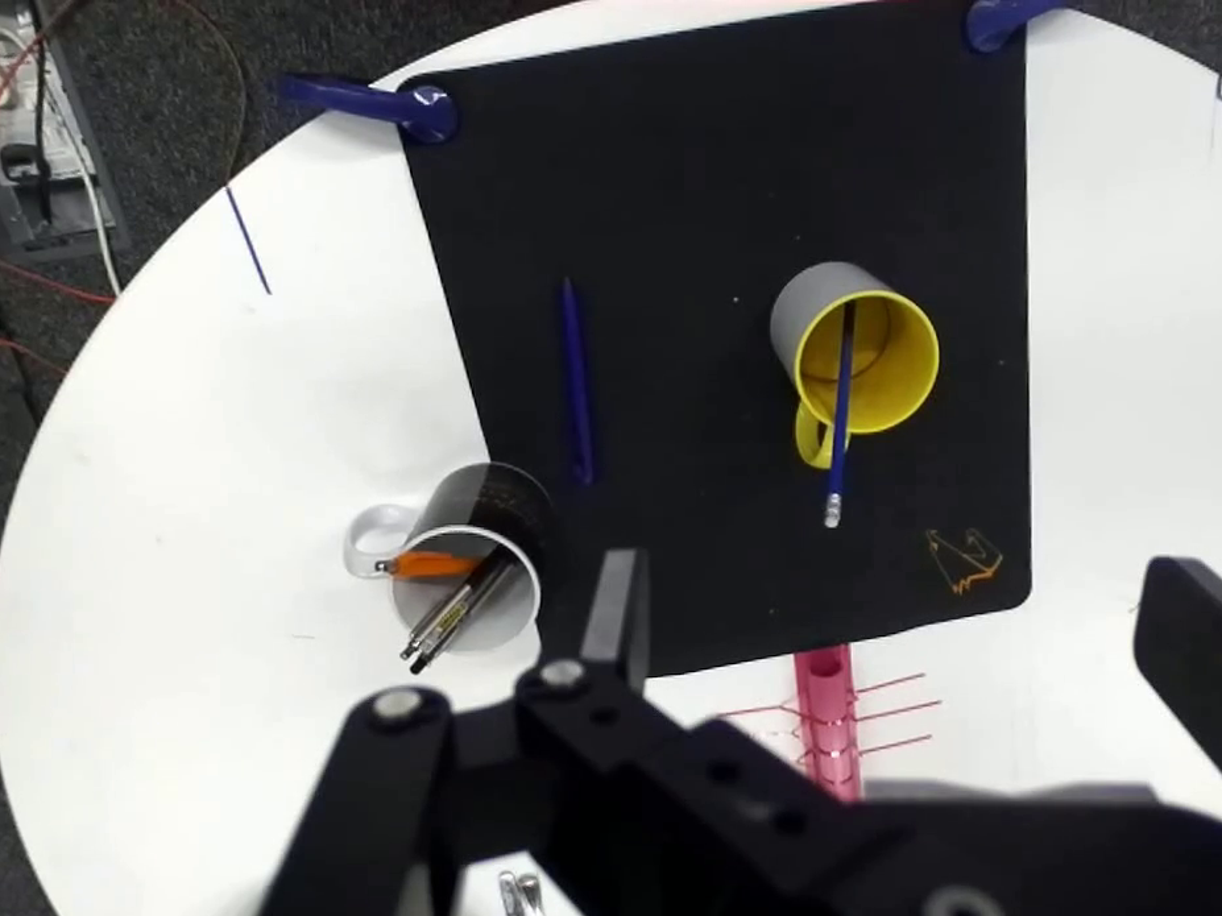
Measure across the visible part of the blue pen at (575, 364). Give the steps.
Actual span ≈ 13.7 cm
Endpoints: (570, 279), (584, 484)
Span in pixels = √((584 − 570)² + (484 − 279)²) = 205 px
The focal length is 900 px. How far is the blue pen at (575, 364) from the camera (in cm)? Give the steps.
Depth = focal length × actual span ÷ span in pixels = 900 × 13.7 ÷ 205 = 60.1 cm
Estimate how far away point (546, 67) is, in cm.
51.6
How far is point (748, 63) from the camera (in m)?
0.524
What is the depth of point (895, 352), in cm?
56.7
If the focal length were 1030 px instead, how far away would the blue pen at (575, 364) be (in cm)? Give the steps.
Depth = focal length × actual span ÷ span in pixels = 1030 × 13.7 ÷ 205 = 68.8 cm
